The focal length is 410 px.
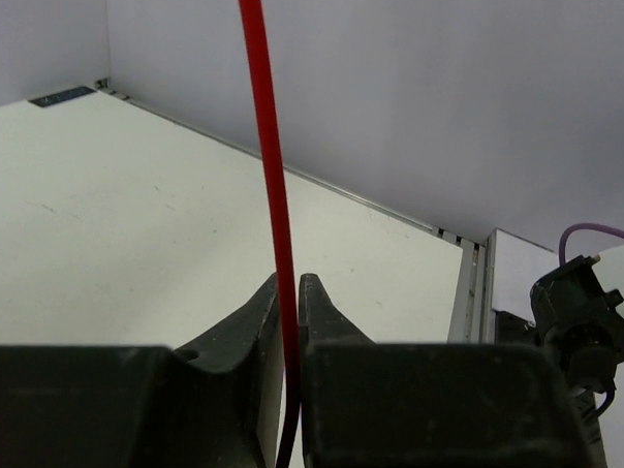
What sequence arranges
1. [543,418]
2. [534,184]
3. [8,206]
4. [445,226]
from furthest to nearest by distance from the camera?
[445,226], [534,184], [8,206], [543,418]

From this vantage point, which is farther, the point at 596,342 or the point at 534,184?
the point at 534,184

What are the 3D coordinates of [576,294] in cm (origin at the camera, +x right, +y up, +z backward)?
(21.8, -5.0, -33.3)

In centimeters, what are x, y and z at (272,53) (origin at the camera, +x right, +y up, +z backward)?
(-6.2, 28.1, -62.8)

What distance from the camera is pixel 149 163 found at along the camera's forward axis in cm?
57.0

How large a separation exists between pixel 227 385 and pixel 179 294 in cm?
37.1

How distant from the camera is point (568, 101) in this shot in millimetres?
521

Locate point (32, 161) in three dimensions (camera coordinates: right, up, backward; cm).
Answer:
(-35.8, 9.3, -51.1)

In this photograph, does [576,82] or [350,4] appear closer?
[576,82]

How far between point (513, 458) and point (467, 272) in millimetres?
577

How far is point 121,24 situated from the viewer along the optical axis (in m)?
0.699

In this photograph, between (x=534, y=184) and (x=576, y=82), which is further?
(x=534, y=184)

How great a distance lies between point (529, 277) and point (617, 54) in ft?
0.968

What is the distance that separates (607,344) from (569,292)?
0.046 m

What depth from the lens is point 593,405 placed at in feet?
1.380

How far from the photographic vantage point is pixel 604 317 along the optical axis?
0.313m

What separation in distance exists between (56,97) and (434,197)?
0.631m

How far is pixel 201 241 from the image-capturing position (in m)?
0.477

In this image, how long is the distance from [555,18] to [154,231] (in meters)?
0.538

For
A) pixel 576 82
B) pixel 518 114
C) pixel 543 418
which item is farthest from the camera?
pixel 518 114

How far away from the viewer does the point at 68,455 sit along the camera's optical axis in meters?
0.029

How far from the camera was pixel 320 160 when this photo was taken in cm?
69.0

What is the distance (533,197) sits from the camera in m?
0.601
